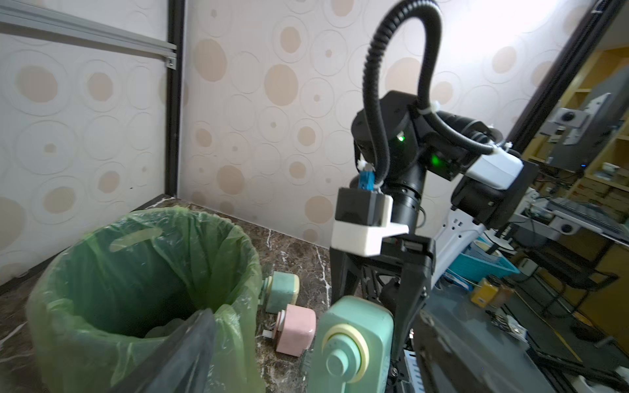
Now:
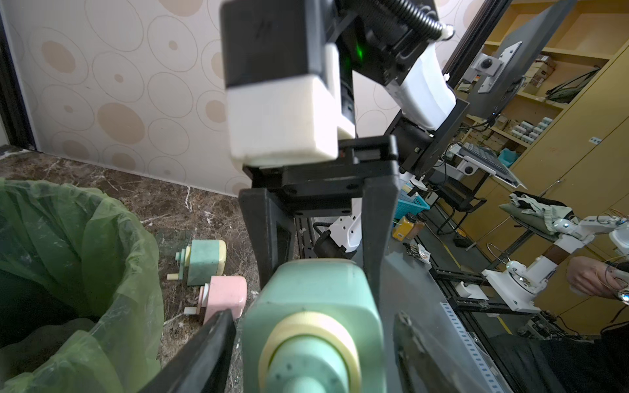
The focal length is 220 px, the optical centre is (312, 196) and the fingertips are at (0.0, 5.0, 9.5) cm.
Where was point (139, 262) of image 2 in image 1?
[256, 268]
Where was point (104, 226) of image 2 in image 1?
[232, 244]
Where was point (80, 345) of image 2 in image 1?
[227, 311]
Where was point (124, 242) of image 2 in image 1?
[243, 256]
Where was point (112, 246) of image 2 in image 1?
[232, 260]
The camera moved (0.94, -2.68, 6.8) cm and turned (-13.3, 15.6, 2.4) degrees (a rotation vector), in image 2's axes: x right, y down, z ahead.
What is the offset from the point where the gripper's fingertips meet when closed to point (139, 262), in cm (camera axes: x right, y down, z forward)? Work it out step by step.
Same point in image 1: (256, 268)
Lens distortion: small
With the camera's turn undone = (256, 268) rotated by (13.3, -15.6, -2.4) degrees = (193, 223)
Disparity in x = 193 - 139 = 54 px
Pixels from centre = 193 - 312 = -119 px
Depth = (focal length × move right - pixels from centre × move ahead) / disparity = (220 × 0.94 - (-119) × 6.8) / 54 = (206.8 - (-809.2)) / 54 = 1016 / 54 = 18.8 cm
Right of the camera ≈ -14.8 cm
Down from the camera ≈ 5.3 cm
From the fingertips = (right, down, depth) - fingertips = (-14.8, 5.3, 18.8) - (0.0, 5.0, 9.5) = (-14.8, 0.3, 9.3) cm
If I closed now, would that point be between the fingertips? no
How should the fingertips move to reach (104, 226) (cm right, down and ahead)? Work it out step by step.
Same point in image 1: (232, 244)
Lens distortion: small
With the camera's turn undone = (232, 244) rotated by (13.3, -15.6, -2.4) degrees = (159, 200)
Disparity in x = 159 - 104 = 55 px
Pixels from centre = 159 - 312 = -153 px
Depth = (focal length × move right - pixels from centre × move ahead) / disparity = (220 × 0.94 - (-153) × 6.8) / 55 = (206.8 - (-1040.4)) / 55 = 1247.2 / 55 = 22.7 cm
Right of the camera = (x - centre x) × depth / focal length = (104 - 312) × 22.7 / 220 = -21.5 cm
Down from the camera = (y - centre y) × depth / focal length = (226 - 196) × 22.7 / 220 = 3.1 cm
From the fingertips = (right, down, depth) - fingertips = (-21.5, 3.1, 22.7) - (0.0, 5.0, 9.5) = (-21.5, -1.9, 13.2) cm
If I closed now, would that point be between the fingertips? no
